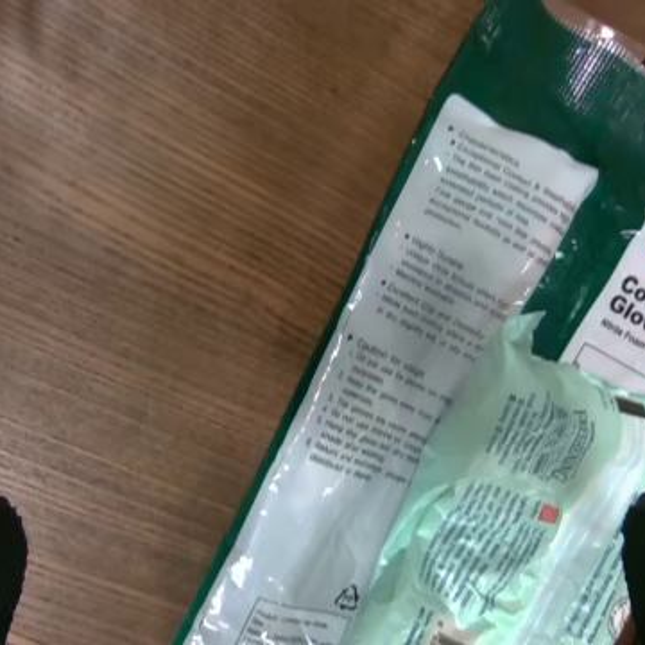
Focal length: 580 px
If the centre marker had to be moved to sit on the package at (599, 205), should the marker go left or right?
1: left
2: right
2
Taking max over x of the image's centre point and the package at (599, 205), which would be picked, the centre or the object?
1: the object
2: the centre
1
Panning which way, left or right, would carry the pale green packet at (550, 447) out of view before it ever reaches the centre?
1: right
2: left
2
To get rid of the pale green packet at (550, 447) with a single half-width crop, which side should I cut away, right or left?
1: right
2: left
1
